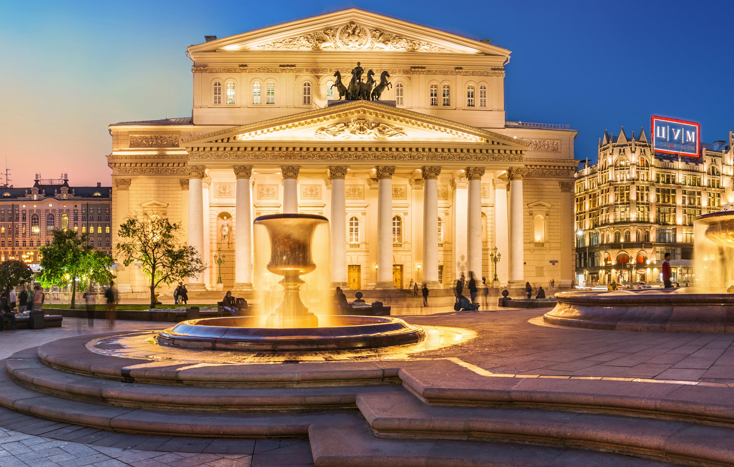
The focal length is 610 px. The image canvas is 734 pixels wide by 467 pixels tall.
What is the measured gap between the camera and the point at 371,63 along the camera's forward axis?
48879 millimetres

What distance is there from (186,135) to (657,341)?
4203 centimetres

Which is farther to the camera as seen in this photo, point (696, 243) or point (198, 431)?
point (696, 243)

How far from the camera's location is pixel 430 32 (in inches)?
1913

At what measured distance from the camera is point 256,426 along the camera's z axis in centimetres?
640

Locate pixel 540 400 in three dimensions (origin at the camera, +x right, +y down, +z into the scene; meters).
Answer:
(1.70, 1.64, 5.99)

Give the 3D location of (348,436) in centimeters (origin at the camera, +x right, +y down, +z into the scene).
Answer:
(-18, 196, 590)

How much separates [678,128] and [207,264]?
2311 inches

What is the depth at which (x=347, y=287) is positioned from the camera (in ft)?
136

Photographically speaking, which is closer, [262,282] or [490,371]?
[490,371]

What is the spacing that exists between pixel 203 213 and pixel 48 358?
35089 millimetres

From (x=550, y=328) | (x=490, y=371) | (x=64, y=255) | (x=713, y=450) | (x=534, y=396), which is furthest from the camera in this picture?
(x=64, y=255)

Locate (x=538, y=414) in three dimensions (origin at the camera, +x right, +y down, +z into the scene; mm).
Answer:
(1657, 1747, 5883)

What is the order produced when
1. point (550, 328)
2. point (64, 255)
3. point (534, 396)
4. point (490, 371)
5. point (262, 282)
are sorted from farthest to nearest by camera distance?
1. point (64, 255)
2. point (262, 282)
3. point (550, 328)
4. point (490, 371)
5. point (534, 396)

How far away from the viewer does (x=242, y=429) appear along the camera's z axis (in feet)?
21.0

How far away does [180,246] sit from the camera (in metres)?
42.3

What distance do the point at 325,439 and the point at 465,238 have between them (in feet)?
132

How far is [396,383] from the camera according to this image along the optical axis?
7.57m

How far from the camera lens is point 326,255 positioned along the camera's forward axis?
17675 millimetres

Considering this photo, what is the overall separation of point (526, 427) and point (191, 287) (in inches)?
1530

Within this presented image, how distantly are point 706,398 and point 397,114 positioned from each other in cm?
3603

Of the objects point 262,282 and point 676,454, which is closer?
point 676,454

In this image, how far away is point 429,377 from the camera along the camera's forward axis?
7.01m
